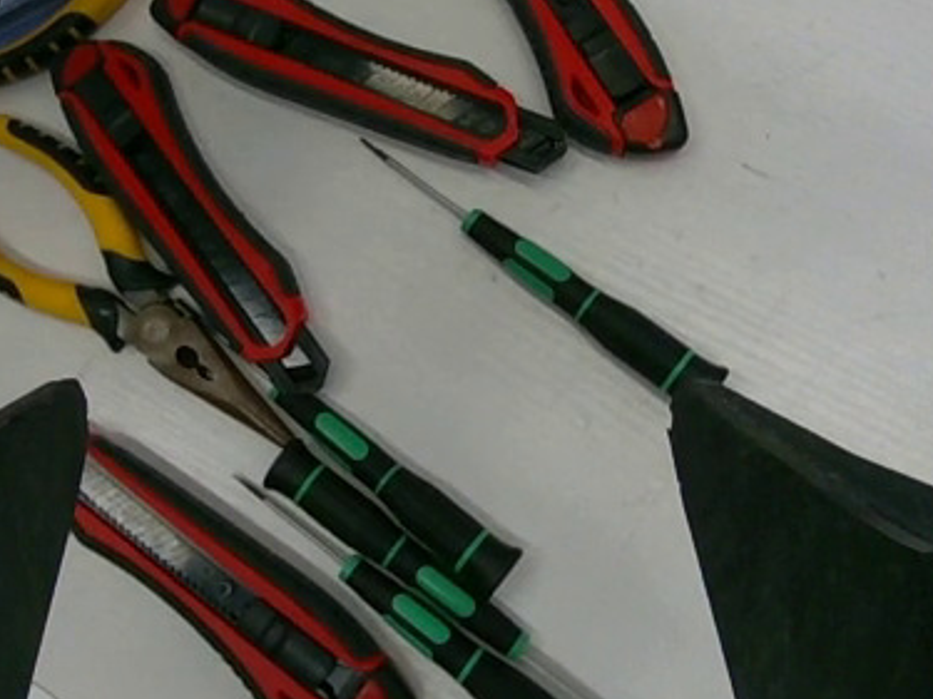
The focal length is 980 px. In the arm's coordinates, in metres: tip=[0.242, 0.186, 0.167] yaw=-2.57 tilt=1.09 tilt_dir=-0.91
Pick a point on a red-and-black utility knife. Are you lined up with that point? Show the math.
Red-and-black utility knife: at (613, 98)
Going straight down, the gripper lands at: (474, 453)
Gap right in the image ≈ 0.050 m
Gap up in the image ≈ 0.111 m
Image right, in the arm's axes = (cos(yaw), sin(yaw)) = (cos(-2.57), sin(-2.57)) = (-0.841, -0.541)
Image up, in the arm's axes = (-sin(yaw), cos(yaw)) = (0.541, -0.841)
Move = gap right × image right + gap up × image up = 0.050 × (-0.841, -0.541) + 0.111 × (0.541, -0.841) = (0.018, -0.120) m
Target = tip + move = (0.242, 0.186) + (0.018, -0.120) = (0.260, 0.066) m
Distance to move = √(0.018² + (-0.120)²) = 0.121 m
Lined up (within 0.02 m)? 0.121 ≥ 0.02, so no
